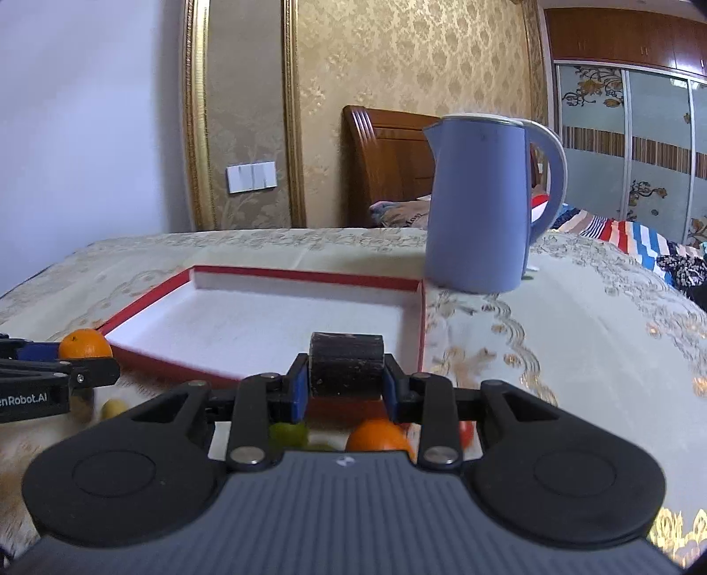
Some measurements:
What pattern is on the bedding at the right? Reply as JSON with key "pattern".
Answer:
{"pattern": "stripes"}
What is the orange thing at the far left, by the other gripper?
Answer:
It is a round orange fruit that looks like an orange or a tangerine.
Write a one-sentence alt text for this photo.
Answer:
A robot gripper holds a dark block over a table with a red-rimmed white tray, a pitcher and some fruit, with a bedroom behind.
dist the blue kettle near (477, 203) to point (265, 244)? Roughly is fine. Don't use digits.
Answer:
four hundred eleven millimetres
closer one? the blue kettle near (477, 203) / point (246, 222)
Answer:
the blue kettle near (477, 203)
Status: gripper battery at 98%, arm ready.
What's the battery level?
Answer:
98%
